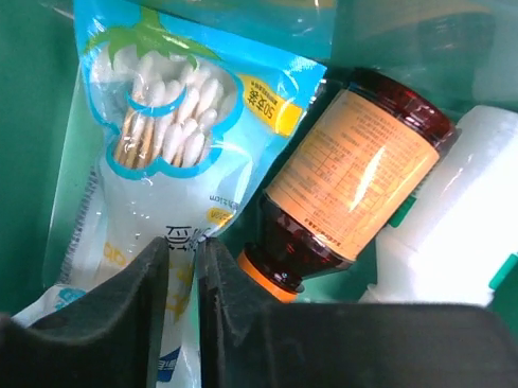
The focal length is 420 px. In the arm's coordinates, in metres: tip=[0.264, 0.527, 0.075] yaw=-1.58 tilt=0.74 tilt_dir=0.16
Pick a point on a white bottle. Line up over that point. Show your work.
White bottle: at (471, 219)
Spot straight below the gripper: (182, 243)
Error right in the image ≈ 0.100 m
Error up in the image ≈ 0.010 m
Image right, in the arm's axes = (cos(yaw), sin(yaw)) = (cos(-1.58), sin(-1.58)) = (-0.009, -1.000)
Image up, in the arm's axes = (-sin(yaw), cos(yaw)) = (1.000, -0.009)
Move = error right × image right + error up × image up = 0.100 × (-0.009, -1.000) + 0.010 × (1.000, -0.009) = (0.009, -0.100) m
Goal = tip + move = (0.264, 0.527) + (0.009, -0.100) = (0.273, 0.427) m
Distance to move = √(0.009² + (-0.100)²) = 0.100 m
Already lined up (within 0.02 m)? 0.100 ≥ 0.02, so no
